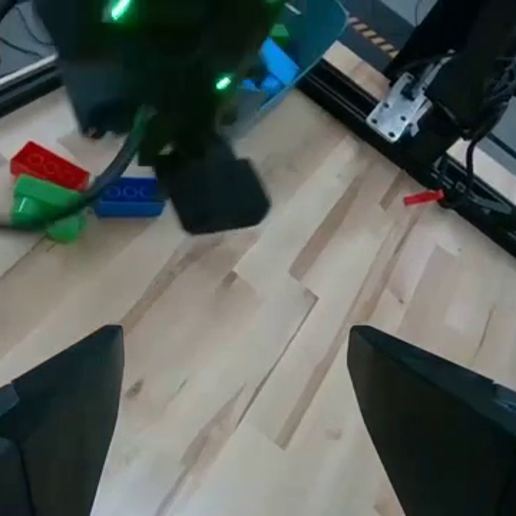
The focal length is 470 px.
How far would the fingers have to move in a straight line to touch the red block at (50,164)? Give it in centimetres. Answer: about 36.4 centimetres
In the photo, does the green block at (40,211) appear to the left of the hand? Answer: yes
whats the distance to the blue block at (128,197) from the gripper fingers
Give it in centimetres. Answer: about 34.8 centimetres
How much more must the gripper move forward for its fingers to be level with the green block at (40,211)? Give it in centimetres. Answer: about 29.1 centimetres
